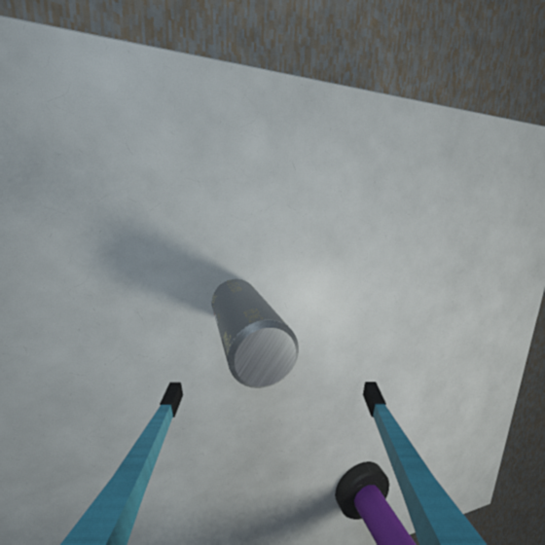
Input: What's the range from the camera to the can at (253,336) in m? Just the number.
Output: 0.186
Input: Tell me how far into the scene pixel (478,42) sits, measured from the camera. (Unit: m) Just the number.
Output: 1.294
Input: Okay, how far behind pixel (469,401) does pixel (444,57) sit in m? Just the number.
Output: 0.773
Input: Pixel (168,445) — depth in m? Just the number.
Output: 0.331
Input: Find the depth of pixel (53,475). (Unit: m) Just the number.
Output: 0.297
